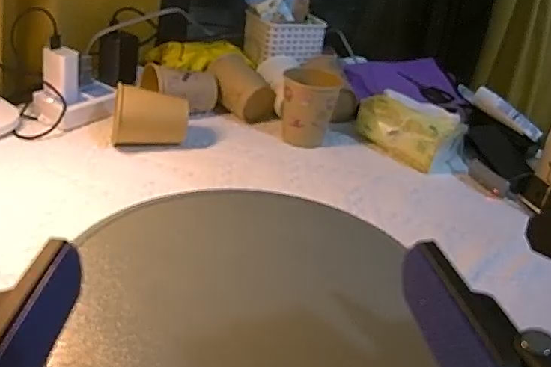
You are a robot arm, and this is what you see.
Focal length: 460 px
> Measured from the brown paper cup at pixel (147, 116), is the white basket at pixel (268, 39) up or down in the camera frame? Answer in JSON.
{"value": "up"}
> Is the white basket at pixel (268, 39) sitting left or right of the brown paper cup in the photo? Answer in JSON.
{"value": "right"}
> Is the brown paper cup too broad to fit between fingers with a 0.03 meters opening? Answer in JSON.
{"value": true}
